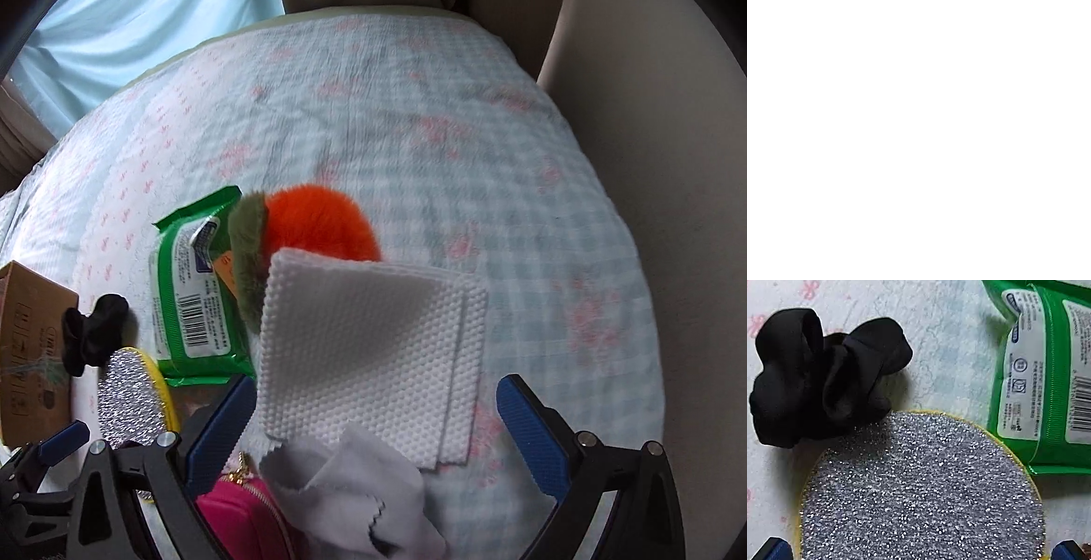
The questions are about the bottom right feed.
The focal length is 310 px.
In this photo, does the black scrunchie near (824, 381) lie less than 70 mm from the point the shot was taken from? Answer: No
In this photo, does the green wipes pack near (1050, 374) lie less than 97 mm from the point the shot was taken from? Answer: No
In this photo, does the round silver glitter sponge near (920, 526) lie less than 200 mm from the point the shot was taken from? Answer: Yes
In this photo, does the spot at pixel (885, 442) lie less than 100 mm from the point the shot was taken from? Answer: No
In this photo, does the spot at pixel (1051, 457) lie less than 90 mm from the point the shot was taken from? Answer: No
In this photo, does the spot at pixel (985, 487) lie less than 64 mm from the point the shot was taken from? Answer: No
